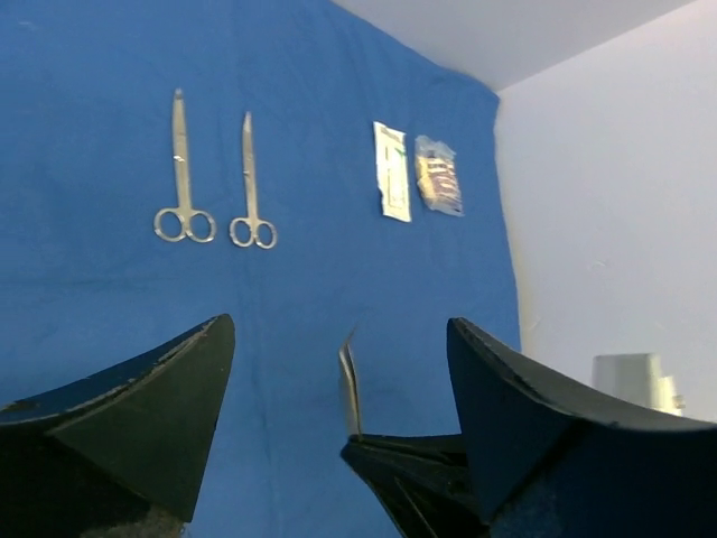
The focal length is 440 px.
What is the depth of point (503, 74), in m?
0.80
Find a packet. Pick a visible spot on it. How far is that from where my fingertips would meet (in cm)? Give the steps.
Where the fingertips would meet: pixel (341, 324), depth ≈ 14.9 cm
Packet: pixel (439, 187), depth ≈ 63.6 cm
Ahead = object depth - fingertip depth = 63.6 - 14.9 = 48.7 cm
Right of the fingertips ≈ 12.6 cm
Down from the fingertips ≈ -14.2 cm
Straight-line distance = sqrt(ahead^2 + right^2 + down^2) = sqrt(48.7^2 + 12.6^2 + (-14.2)^2) = 52.3 cm
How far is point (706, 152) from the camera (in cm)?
64.0
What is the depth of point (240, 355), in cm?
39.4
